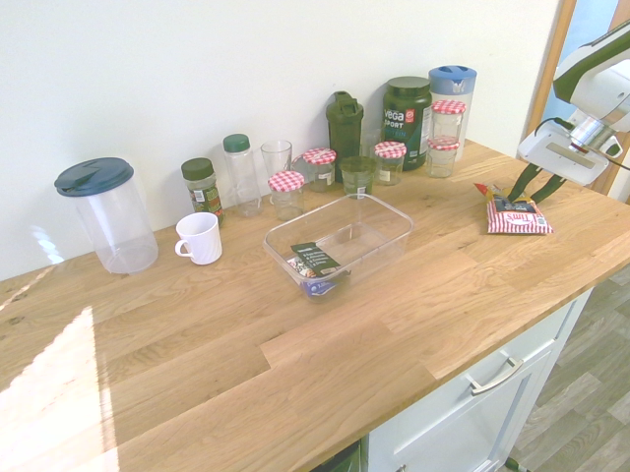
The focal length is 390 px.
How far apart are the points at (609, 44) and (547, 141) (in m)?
0.23
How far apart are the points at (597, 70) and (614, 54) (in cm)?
5.0
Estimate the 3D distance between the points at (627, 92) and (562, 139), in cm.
14.8
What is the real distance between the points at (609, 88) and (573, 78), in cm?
5.8
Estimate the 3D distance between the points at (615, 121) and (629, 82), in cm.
6.5
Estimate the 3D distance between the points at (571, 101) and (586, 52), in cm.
8.7
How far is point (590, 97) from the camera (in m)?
0.66
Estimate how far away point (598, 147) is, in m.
0.76
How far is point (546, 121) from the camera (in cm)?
76.1
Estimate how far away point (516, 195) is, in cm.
86.2
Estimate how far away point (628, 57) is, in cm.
54.5
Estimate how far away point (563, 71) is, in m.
0.67
